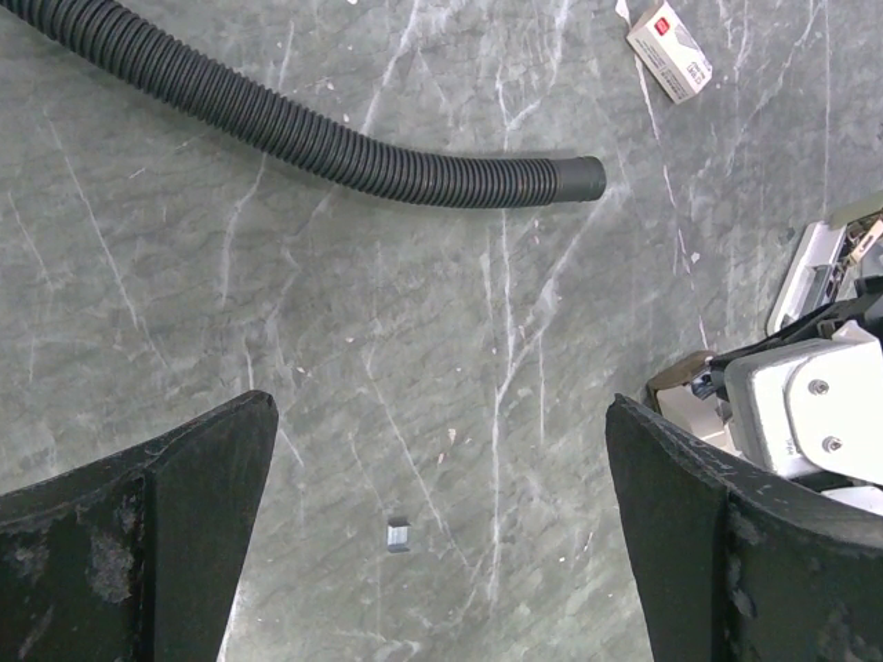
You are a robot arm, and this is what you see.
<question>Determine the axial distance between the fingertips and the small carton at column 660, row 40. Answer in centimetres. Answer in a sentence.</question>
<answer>Along the gripper's pointing direction, the small carton at column 660, row 40 lies ahead of the fingertips by 28.1 centimetres.</answer>
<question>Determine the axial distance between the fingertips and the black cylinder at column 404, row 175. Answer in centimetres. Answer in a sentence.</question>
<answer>Along the gripper's pointing direction, the black cylinder at column 404, row 175 lies ahead of the fingertips by 14.7 centimetres.</answer>
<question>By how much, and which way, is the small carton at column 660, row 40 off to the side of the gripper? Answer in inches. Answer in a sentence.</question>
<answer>The left/right displacement of the small carton at column 660, row 40 relative to the tool tip is 4.8 inches right.</answer>
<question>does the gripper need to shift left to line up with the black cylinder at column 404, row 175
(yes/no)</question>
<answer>Yes</answer>
